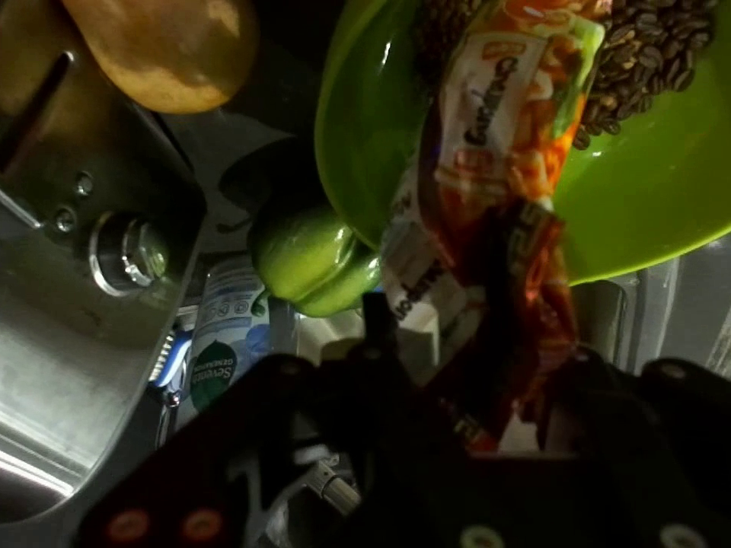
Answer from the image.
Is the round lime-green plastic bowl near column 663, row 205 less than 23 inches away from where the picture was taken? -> yes
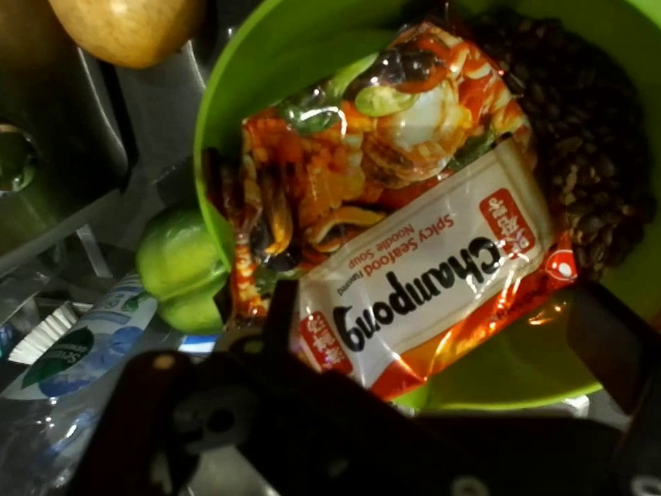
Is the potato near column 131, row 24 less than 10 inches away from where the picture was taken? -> yes
